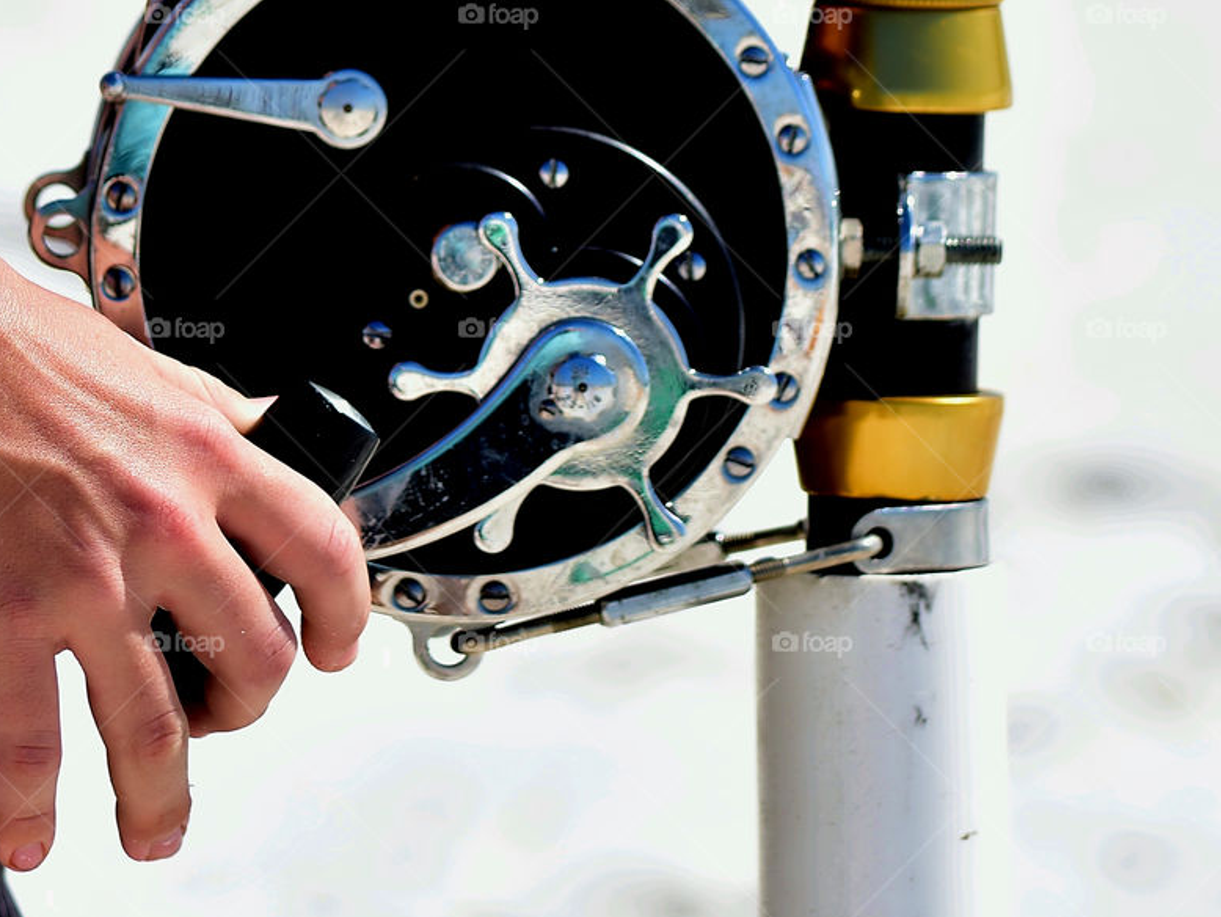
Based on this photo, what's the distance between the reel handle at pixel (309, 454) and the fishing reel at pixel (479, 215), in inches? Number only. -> 3.1
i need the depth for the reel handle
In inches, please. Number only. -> 28.9
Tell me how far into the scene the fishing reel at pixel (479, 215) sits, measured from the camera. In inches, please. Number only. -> 30.4
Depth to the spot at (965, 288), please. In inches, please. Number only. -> 31.8
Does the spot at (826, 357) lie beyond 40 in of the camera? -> No
